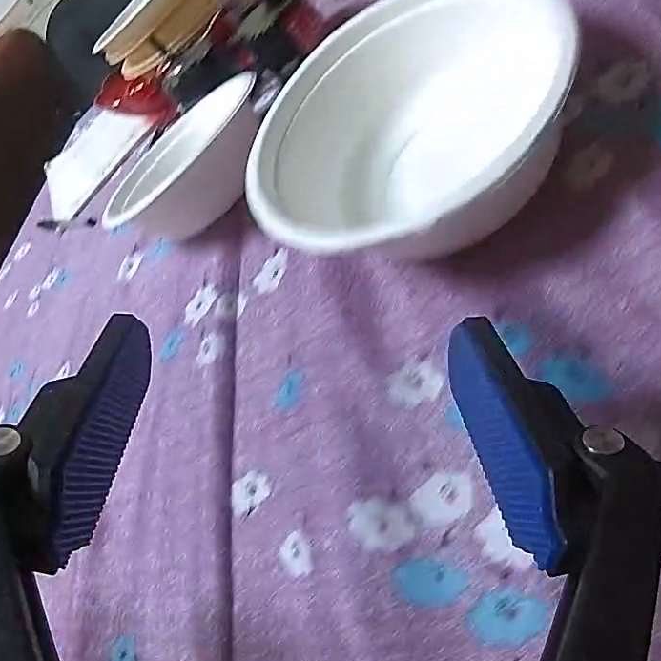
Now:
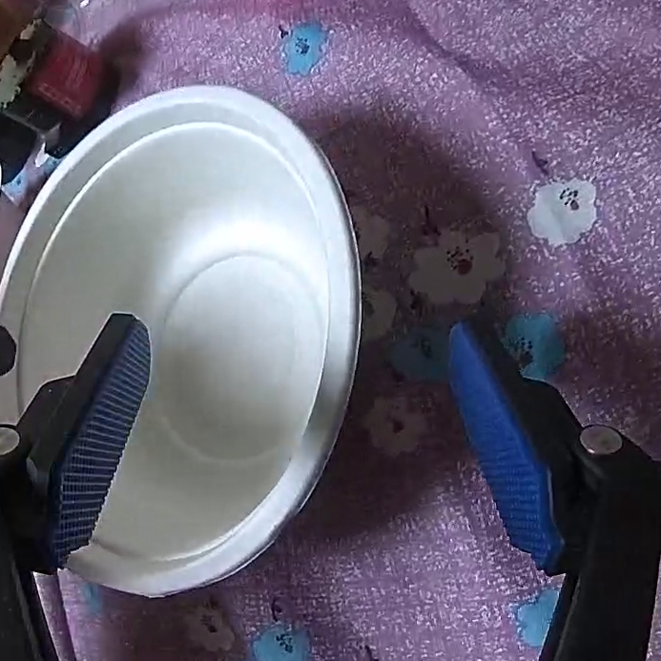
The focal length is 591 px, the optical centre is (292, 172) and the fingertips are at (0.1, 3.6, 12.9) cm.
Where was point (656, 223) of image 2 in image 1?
out of view
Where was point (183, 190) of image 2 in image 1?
[435, 50]
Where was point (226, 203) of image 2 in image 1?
[467, 57]
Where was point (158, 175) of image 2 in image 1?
[420, 37]
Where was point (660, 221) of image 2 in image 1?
out of view
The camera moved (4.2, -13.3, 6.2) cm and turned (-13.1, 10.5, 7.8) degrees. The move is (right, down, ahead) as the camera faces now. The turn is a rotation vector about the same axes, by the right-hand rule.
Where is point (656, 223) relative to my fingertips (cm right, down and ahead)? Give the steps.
Same point in image 1: out of view, so can't triangulate
Depth by eye ≈ 13.0 cm
Right of the camera ≈ 9.3 cm
Down from the camera ≈ 1.3 cm
From the fingertips = (right, down, depth) - fingertips = (9.3, 1.3, 13.0) - (0.1, 3.6, 12.9) = (9.2, -2.3, 0.1) cm
Would the fingertips close on that exact spot? no
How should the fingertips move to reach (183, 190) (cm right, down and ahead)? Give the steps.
Same point in image 1: (435, 50)
Lens distortion: small
With the camera's turn undone = (435, 50) rotated by (13.1, -10.5, -7.8) degrees = (303, -108)
Disparity in y = -108 - 190 = -298 px
Pixels from centre = -108 - 172 = -280 px
Depth = (focal length * move down - pixels from centre * move ahead) / disparity = (591 * (-13.3) - (-280) * 6.2) / (-298) = (-7860.3 - (-1736)) / (-298) = -6124.3 / (-298) = 20.6 cm
Right of the camera = (x - centre x) * depth / focal length = (183 - 292) * 20.6 / 591 = -3.8 cm
Down from the camera = (y - centre y) * depth / focal length = (190 - 172) * 20.6 / 591 = 0.6 cm
From the fingertips = (right, down, depth) - fingertips = (-3.8, 0.6, 20.6) - (0.1, 3.6, 12.9) = (-3.9, -3.0, 7.7) cm
Would the fingertips close on that exact spot? no
